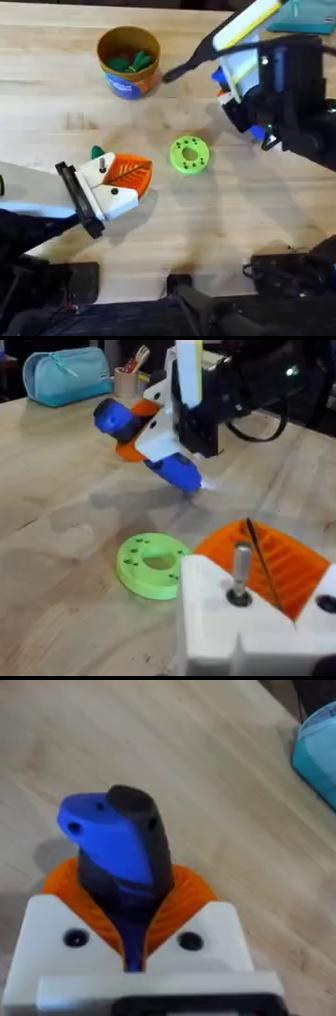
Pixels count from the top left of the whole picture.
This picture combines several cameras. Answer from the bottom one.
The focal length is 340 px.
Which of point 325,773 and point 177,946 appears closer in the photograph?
point 177,946

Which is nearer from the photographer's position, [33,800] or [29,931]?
[29,931]

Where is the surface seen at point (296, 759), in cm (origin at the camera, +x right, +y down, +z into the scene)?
(17.4, -12.3, 49.5)

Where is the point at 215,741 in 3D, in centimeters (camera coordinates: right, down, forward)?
(5.6, -12.8, 41.7)

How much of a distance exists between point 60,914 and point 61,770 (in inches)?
7.19

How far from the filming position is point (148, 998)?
9.8 centimetres

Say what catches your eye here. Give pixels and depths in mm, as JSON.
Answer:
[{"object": "blue screwdriver", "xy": [117, 847], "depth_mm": 159}]

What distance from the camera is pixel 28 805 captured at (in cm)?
26.8

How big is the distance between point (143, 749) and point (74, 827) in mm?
212

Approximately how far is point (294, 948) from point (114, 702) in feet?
1.16

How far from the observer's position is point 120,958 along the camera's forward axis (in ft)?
0.41

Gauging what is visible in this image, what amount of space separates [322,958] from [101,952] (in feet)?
1.39

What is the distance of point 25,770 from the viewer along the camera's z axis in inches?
10.68

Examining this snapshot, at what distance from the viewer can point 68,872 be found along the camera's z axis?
17.2cm

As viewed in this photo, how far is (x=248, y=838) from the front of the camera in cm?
42.4

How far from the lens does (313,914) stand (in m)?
0.47

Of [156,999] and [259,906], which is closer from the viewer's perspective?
[156,999]

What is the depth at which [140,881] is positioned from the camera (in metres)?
0.17
